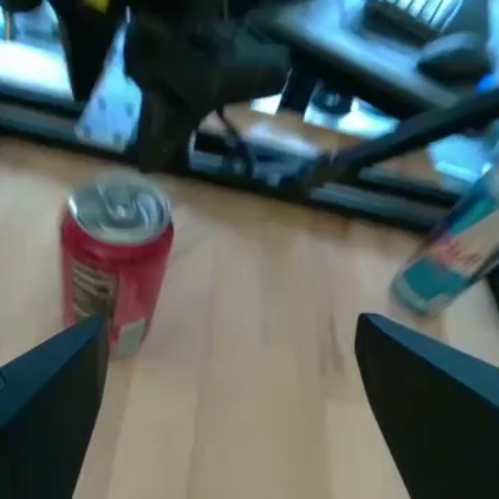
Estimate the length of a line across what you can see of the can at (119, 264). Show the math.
True size ≈ 5.5 cm
Edges: (61, 264), (167, 264)
Apparent size = 167 − 61 = 106 px
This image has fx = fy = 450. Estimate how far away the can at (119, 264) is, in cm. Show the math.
Depth = focal length × true size ÷ apparent size = 450 × 5.5 ÷ 106 = 23.3 cm
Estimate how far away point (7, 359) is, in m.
0.304
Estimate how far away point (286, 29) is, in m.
0.604
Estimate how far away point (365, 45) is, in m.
0.612
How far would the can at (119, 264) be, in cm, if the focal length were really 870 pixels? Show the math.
Depth = focal length × true size ÷ apparent size = 870 × 5.5 ÷ 106 = 45.1 cm
